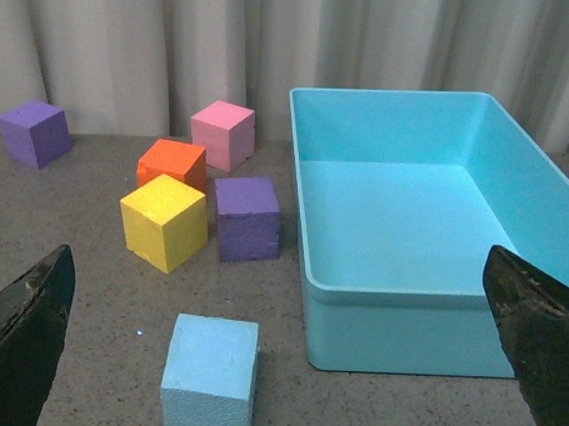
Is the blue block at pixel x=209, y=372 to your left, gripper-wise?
Yes.
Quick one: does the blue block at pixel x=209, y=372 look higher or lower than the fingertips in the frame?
In the frame, the blue block at pixel x=209, y=372 appears lower than the fingertips.
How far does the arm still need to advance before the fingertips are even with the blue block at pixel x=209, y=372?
Still 13.1 centimetres.
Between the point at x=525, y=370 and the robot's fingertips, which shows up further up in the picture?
In the picture, the robot's fingertips appear further up.
